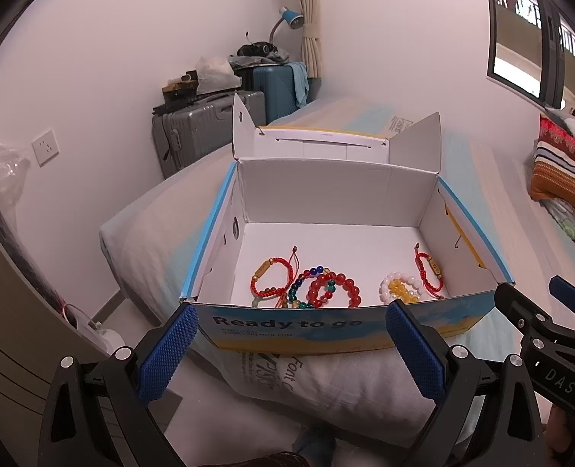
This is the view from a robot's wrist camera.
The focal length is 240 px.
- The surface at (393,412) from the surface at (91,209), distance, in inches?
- 40.7 inches
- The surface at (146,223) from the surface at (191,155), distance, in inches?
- 17.0 inches
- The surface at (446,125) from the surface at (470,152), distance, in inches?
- 11.4 inches
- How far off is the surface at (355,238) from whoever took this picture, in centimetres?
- 37.7 centimetres
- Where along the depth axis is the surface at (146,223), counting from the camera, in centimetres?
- 39.4 centimetres
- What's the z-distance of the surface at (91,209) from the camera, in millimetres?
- 656 millimetres
